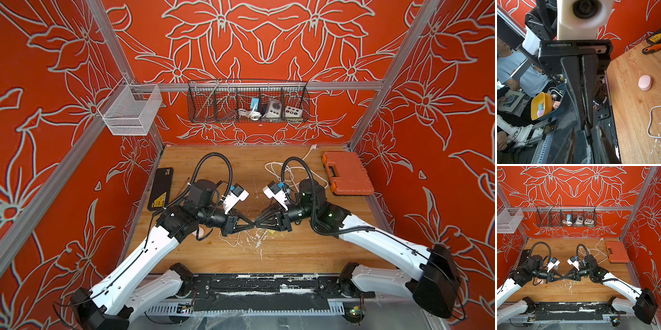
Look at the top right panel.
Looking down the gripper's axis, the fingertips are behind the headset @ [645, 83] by 25 centimetres.
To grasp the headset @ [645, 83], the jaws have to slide right.
